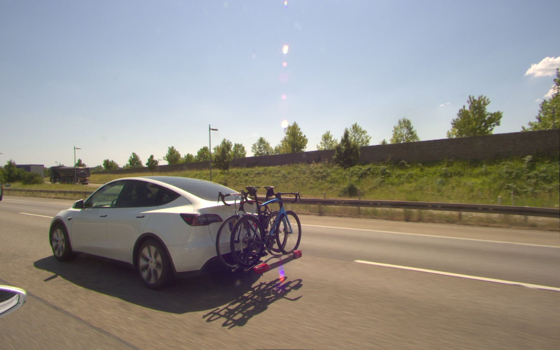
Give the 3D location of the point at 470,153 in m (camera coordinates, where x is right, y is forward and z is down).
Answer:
(17.08, 25.75, -2.34)

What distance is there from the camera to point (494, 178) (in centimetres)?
2248

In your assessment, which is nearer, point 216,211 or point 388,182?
point 216,211

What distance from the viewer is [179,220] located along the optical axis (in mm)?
3853

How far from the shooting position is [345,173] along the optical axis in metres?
31.8

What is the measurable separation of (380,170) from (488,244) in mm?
23002

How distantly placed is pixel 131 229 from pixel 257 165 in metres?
39.5

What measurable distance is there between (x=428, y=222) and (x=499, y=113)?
21.4 m

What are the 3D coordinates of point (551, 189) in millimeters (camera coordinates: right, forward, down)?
(18238, 19280, 560)

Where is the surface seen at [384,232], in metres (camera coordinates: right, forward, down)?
(3.18, 8.76, 1.55)

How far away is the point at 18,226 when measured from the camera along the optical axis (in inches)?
386

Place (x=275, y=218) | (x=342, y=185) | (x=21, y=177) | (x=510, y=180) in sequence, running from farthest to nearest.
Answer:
(x=21, y=177) → (x=342, y=185) → (x=510, y=180) → (x=275, y=218)

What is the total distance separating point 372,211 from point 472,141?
17121 mm

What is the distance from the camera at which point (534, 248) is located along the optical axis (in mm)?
6861

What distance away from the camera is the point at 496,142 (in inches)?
964

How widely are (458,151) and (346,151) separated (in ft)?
33.1

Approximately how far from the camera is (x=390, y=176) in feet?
93.8

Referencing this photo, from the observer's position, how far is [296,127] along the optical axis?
4198cm

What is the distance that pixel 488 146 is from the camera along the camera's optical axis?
977 inches

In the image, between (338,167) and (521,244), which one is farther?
(338,167)

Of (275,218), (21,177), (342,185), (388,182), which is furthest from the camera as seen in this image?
(21,177)

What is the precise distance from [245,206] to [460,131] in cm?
3000

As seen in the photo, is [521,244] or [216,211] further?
[521,244]
